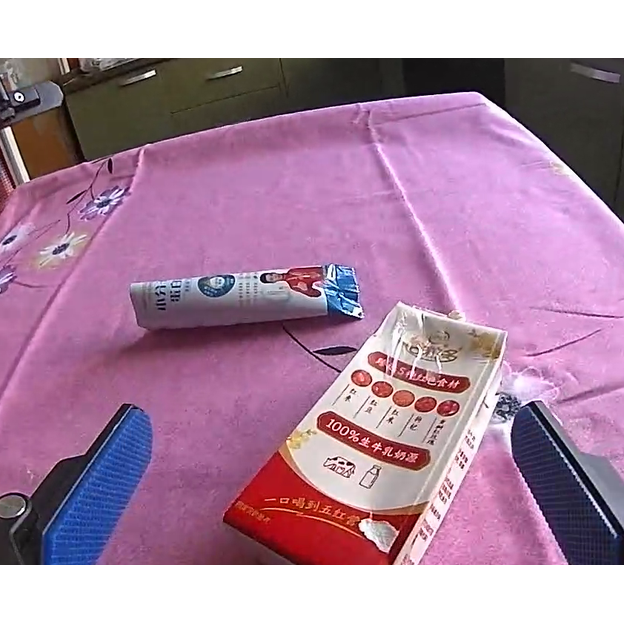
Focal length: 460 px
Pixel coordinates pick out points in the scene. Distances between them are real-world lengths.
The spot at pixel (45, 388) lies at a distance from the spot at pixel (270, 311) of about 14.2 cm.
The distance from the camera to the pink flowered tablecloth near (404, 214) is 31.8 cm.
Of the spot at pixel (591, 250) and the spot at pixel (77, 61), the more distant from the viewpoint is the spot at pixel (77, 61).
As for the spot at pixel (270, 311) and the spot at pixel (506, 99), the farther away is the spot at pixel (506, 99).
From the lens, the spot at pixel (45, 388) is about 23.3 cm away.
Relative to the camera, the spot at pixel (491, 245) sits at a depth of 27.0 cm.
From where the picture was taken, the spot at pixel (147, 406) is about 21.3 cm away.
